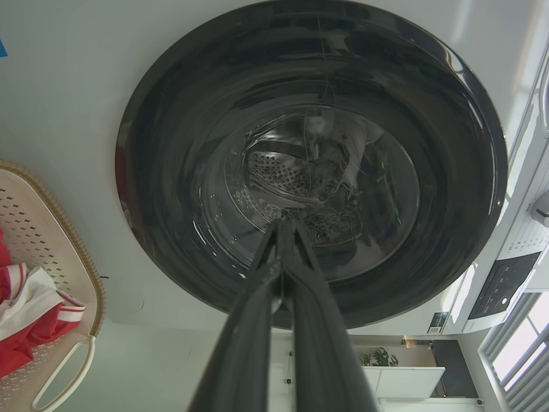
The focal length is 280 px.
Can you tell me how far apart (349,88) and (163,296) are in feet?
1.581

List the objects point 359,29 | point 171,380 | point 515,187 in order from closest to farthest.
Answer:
1. point 359,29
2. point 515,187
3. point 171,380

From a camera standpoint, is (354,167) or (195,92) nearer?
(195,92)

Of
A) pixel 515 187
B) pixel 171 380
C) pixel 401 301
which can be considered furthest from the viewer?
pixel 171 380

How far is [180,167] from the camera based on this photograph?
361 mm

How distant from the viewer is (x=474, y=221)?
1.070 ft

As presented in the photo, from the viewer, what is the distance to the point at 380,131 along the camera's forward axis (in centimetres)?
32.4

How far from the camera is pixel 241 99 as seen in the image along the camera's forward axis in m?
0.320

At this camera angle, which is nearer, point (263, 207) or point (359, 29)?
point (359, 29)

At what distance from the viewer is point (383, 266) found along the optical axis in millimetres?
424

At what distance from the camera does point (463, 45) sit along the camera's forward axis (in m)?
0.267

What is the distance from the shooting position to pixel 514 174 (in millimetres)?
339

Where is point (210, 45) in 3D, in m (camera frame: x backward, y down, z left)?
(-0.278, -0.157, 0.062)

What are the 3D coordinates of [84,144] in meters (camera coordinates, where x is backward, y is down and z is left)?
(-0.368, -0.081, 0.249)

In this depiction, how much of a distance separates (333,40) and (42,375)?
548mm

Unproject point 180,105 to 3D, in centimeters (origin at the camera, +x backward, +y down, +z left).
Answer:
(-31.5, -11.1, 10.4)

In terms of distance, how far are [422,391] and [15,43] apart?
314.4cm

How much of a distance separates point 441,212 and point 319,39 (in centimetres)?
24.5

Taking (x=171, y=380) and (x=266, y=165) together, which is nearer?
(x=266, y=165)

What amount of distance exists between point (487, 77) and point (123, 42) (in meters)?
0.380

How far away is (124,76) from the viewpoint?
12.47 inches

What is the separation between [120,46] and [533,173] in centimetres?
50.9

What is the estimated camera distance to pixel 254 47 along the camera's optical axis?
0.276 metres
